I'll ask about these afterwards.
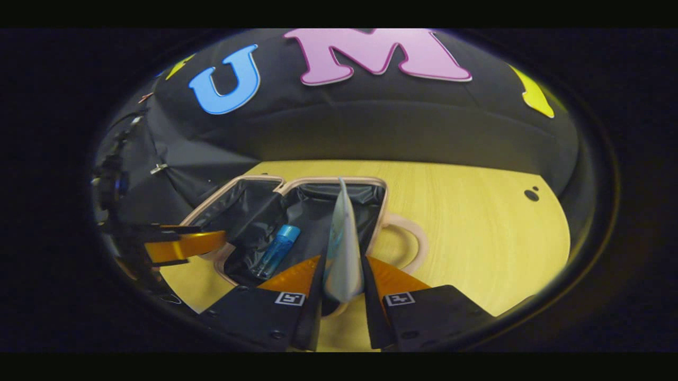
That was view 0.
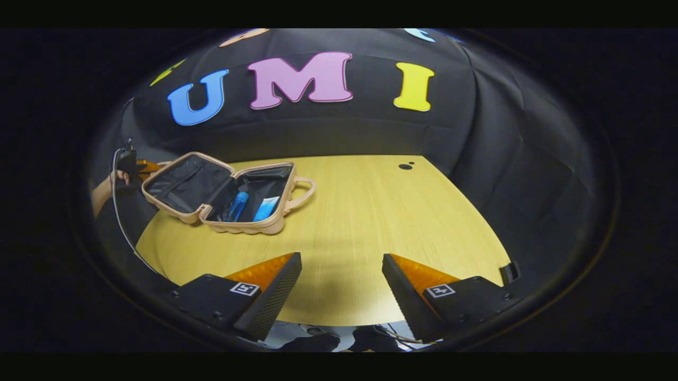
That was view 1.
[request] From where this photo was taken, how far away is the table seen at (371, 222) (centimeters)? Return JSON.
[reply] {"answer_cm": 36.5}
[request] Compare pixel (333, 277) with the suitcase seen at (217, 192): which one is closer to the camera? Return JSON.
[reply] {"answer": "pixel (333, 277)"}
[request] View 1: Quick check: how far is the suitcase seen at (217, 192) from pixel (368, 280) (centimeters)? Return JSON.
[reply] {"answer_cm": 45.4}
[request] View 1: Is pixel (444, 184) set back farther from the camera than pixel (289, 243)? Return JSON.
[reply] {"answer": true}
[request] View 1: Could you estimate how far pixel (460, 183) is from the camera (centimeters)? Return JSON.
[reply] {"answer_cm": 70.3}
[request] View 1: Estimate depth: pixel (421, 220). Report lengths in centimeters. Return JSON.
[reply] {"answer_cm": 35.9}
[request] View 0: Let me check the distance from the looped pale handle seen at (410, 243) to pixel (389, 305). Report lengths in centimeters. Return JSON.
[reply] {"answer_cm": 19.5}
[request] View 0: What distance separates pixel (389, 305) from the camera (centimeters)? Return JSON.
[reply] {"answer_cm": 5.9}
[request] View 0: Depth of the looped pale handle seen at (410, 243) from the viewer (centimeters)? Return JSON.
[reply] {"answer_cm": 23.2}
